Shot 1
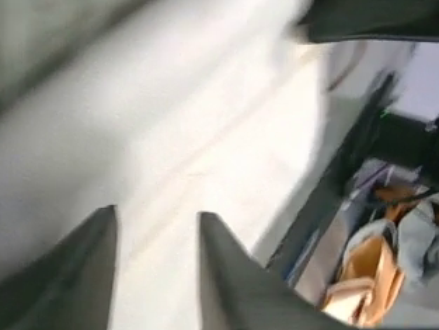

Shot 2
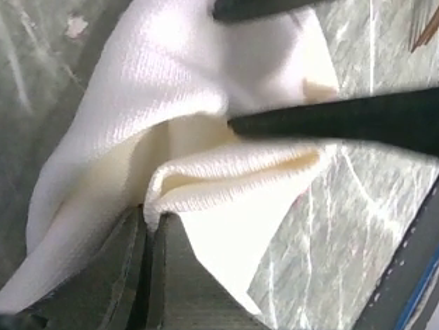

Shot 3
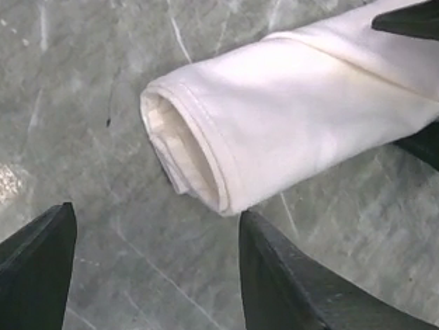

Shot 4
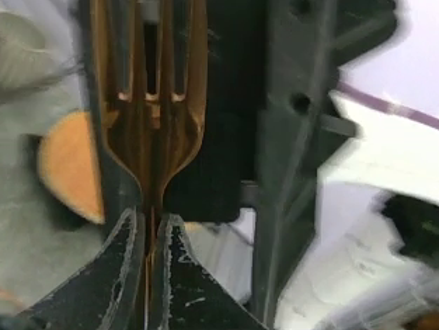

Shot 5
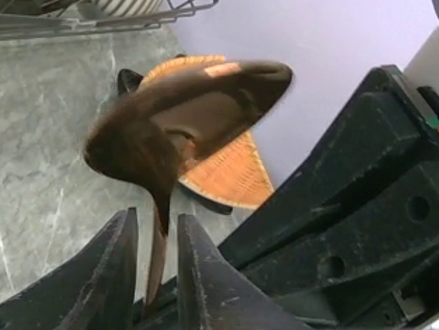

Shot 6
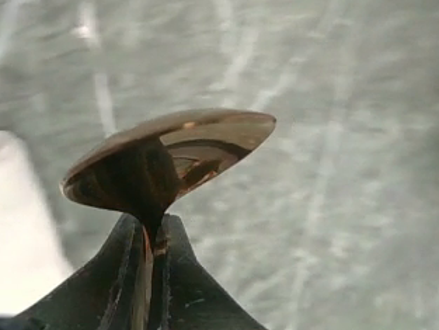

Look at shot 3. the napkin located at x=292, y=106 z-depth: 12 inches
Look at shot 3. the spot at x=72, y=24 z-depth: 12 inches
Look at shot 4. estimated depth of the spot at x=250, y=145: 9 inches
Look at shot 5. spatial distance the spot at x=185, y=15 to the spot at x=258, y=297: 29 inches
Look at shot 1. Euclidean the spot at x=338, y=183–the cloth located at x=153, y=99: 19 inches
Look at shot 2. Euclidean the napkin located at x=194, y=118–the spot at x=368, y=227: 8 inches
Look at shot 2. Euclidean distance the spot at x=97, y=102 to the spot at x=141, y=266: 2 inches
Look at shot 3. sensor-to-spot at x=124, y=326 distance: 12 inches
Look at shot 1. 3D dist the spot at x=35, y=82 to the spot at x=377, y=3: 7 inches
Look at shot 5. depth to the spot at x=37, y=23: 22 inches
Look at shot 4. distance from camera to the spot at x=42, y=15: 33 inches
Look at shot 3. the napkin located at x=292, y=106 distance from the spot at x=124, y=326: 6 inches
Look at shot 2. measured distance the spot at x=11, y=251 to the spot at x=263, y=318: 5 inches
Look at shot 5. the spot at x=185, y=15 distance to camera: 31 inches
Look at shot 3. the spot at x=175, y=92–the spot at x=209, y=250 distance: 4 inches
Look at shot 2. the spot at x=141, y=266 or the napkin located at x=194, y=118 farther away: The napkin located at x=194, y=118
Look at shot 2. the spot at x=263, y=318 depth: 9 inches
